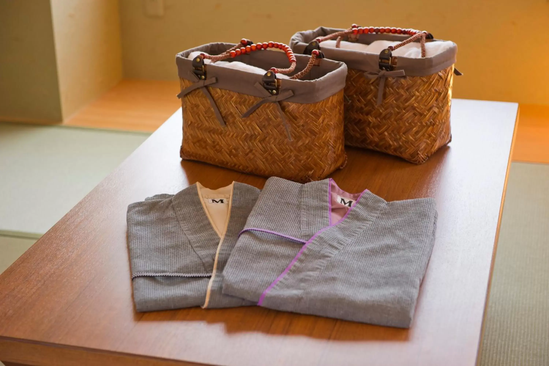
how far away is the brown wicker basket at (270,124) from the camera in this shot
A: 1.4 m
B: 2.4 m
A
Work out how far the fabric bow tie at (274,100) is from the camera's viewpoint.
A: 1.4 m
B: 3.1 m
A
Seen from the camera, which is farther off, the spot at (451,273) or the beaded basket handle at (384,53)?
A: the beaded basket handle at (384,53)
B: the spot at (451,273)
A
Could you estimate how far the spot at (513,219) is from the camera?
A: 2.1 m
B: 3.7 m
A
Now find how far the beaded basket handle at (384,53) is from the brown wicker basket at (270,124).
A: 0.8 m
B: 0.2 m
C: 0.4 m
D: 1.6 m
B
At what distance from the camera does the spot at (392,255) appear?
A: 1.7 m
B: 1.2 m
B
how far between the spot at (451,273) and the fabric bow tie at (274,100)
0.4 m.
